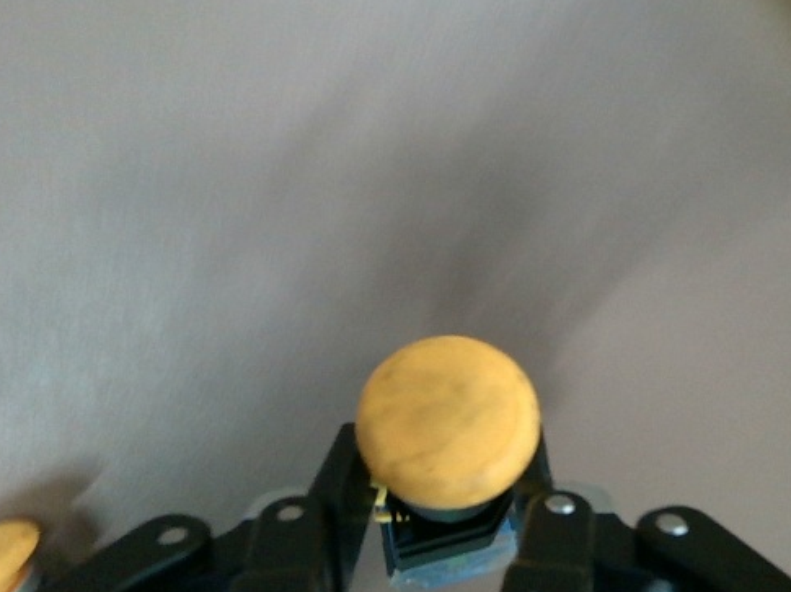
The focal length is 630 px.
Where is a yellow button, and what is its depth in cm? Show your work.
Position in the image: (447, 426)
Edge pixels: (357, 422), (539, 422)
Size in the image = 539 − 357 = 182 px
Real size ≈ 3.7 cm
Distance = focal length × real size / size in the image = 630 × 3.7 / 182 = 12.8 cm
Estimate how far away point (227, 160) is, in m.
0.183
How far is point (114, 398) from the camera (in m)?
0.197
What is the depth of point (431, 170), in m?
0.192
